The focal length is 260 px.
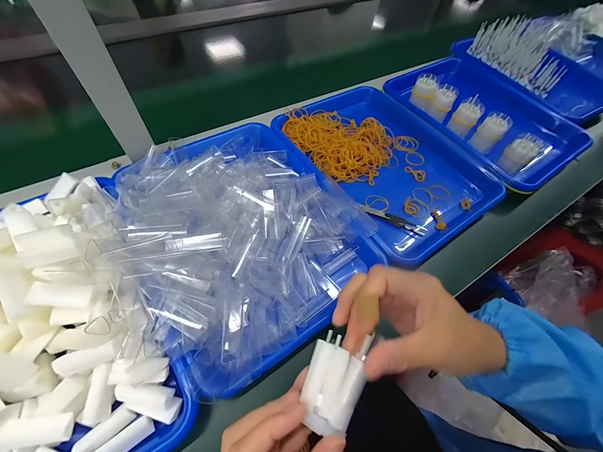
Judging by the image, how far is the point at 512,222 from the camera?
1.392ft

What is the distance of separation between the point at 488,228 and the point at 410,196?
13.3 centimetres

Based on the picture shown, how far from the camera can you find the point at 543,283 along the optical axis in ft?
2.46

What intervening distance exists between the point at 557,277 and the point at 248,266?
91.9 centimetres

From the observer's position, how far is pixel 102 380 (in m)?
0.23

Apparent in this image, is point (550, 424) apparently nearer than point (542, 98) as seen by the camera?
Yes

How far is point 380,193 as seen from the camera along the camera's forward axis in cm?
41.0

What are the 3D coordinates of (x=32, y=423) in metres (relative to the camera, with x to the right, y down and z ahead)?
(-0.222, 0.164, 0.218)

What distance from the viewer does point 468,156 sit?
1.445 ft

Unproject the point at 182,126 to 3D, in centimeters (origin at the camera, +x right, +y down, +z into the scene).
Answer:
(-50.3, -42.3, 111.8)

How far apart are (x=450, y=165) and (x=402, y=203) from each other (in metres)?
0.14

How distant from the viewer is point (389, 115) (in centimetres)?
50.9

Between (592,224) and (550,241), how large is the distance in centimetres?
12.4

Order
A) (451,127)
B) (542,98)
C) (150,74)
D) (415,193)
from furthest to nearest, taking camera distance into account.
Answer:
(150,74)
(542,98)
(451,127)
(415,193)

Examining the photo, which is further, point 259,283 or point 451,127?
point 451,127

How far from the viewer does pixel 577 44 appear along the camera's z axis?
672 mm

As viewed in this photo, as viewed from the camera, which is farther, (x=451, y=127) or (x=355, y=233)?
(x=451, y=127)

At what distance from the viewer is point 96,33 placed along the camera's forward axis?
0.28m

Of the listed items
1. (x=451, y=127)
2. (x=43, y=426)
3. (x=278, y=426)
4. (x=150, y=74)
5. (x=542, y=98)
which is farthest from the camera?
(x=150, y=74)

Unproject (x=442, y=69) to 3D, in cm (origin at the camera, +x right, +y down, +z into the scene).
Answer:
(32.1, -35.7, 60.1)

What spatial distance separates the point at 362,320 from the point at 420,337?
0.150 ft

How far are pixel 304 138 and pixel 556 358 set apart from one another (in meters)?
0.39

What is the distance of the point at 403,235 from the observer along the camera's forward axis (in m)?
0.38
